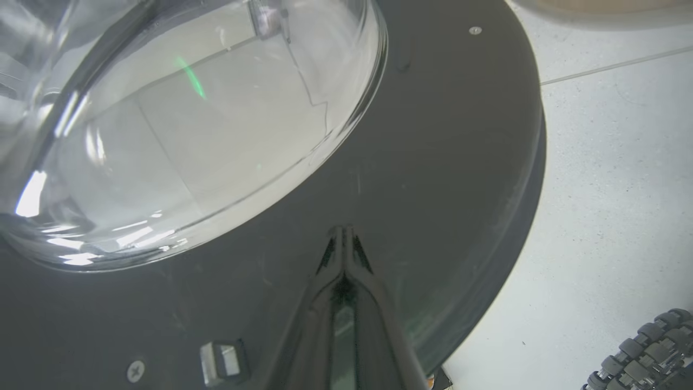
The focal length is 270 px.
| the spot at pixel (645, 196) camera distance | 38 cm |
